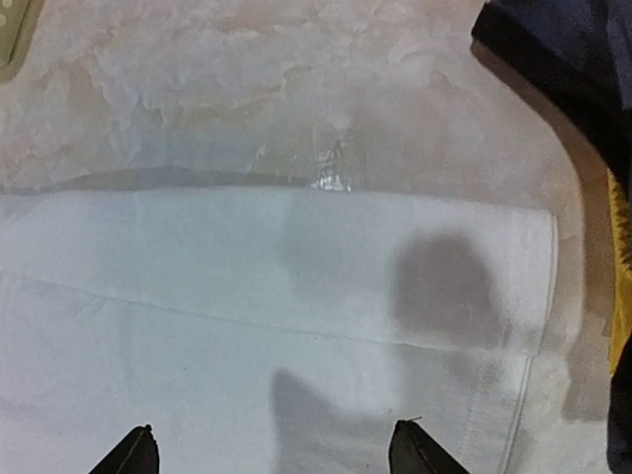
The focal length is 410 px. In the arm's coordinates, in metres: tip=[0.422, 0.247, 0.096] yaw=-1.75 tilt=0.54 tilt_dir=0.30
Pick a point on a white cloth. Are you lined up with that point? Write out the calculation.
White cloth: pixel (96, 316)
Spot straight below the gripper: (324, 363)
Offset right in the image ≈ -0.124 m
Offset up in the image ≈ 0.017 m
Image right, in the arm's axes = (cos(yaw), sin(yaw)) = (cos(-1.75), sin(-1.75)) = (-0.178, -0.984)
Image up, in the arm's axes = (-sin(yaw), cos(yaw)) = (0.984, -0.178)
Move = offset right * image right + offset up * image up = -0.124 * (-0.178, -0.984) + 0.017 * (0.984, -0.178) = (0.039, 0.119) m
Goal = tip + move = (0.422, 0.247) + (0.039, 0.119) = (0.461, 0.366) m
Length of the move = sqrt(0.039^2 + 0.119^2) = 0.125 m
Lined up (within 0.02 m)? 0.125 >= 0.02, so no
